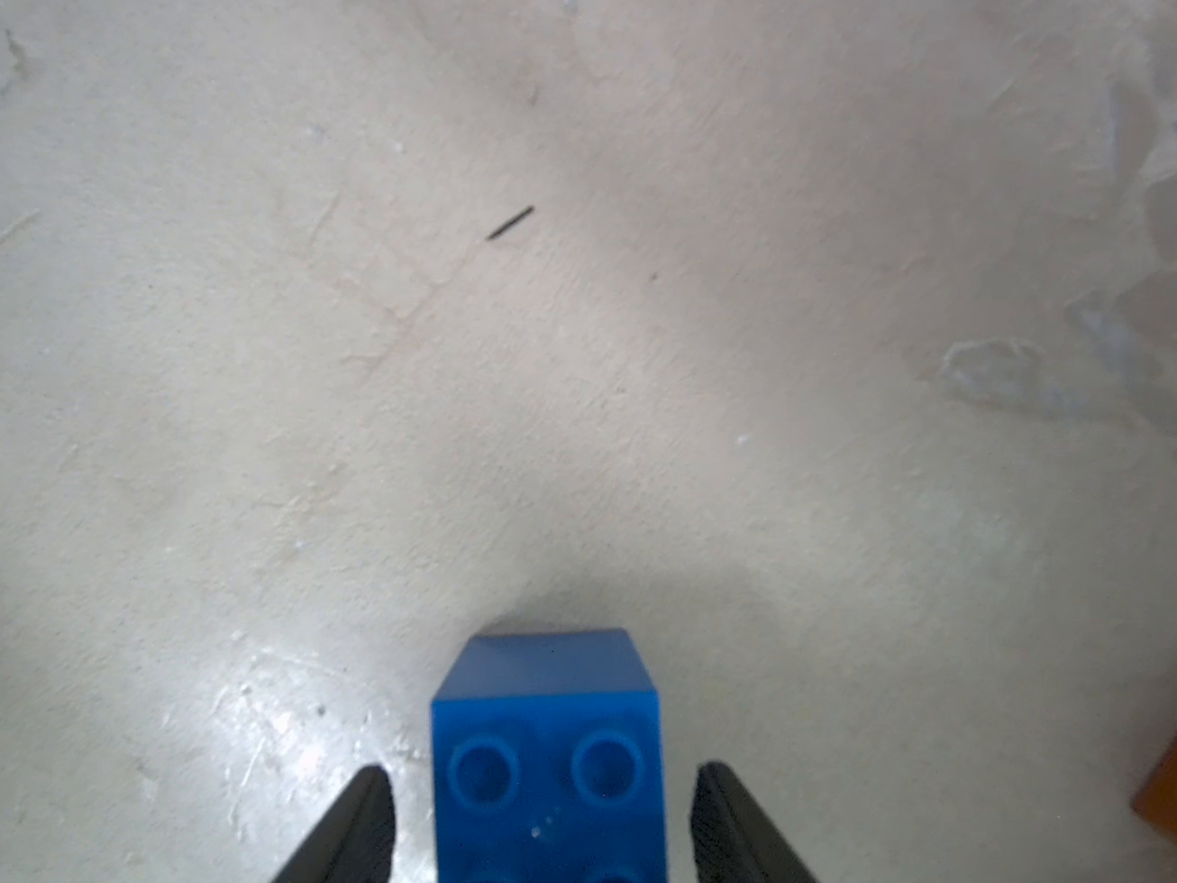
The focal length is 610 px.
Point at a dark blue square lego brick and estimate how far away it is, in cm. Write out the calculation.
Position in the image: (548, 797)
Endpoints: (435, 795), (663, 785)
Size in the image = √((663 - 435)² + (795 - 785)²) = 228 px
Physical size ≈ 3.1 cm
Depth = focal length · physical size / size in the image = 610 · 3.1 / 228 = 8.3 cm
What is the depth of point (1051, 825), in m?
0.119
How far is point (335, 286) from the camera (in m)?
0.127
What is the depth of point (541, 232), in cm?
12.7
